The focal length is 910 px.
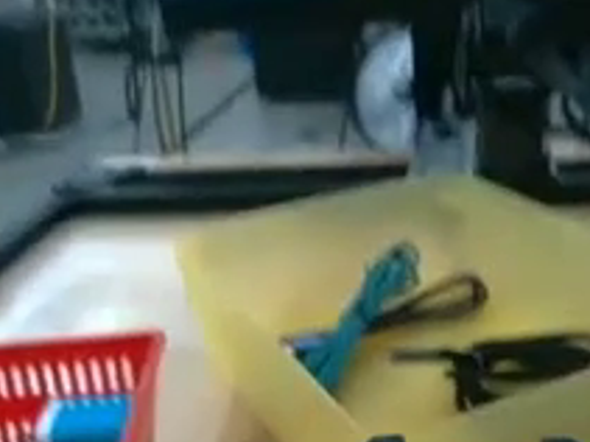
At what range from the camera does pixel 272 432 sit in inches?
16.80

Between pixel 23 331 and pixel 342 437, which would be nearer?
pixel 342 437

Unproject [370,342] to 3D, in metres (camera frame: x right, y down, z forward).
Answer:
(0.043, 0.068, 0.500)

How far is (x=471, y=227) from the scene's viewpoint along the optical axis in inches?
21.64

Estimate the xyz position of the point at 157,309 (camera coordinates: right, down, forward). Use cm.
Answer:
(-8.5, 5.7, 58.2)

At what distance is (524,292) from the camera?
504 millimetres

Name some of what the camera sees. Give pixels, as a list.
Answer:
- teal tie (378,295)
- black coiled cable (501,365)

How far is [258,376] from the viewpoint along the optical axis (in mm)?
423

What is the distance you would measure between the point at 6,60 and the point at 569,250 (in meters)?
3.386

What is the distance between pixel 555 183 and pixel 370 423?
329 mm

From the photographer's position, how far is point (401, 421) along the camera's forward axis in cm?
42.2

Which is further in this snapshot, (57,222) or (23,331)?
(57,222)

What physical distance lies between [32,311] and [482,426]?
0.367 meters

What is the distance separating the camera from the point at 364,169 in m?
0.754

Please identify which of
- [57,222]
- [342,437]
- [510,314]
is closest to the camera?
[342,437]

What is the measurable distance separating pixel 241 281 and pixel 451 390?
0.472 ft

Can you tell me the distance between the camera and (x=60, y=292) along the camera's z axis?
2.046 feet

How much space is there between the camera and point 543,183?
2.240ft
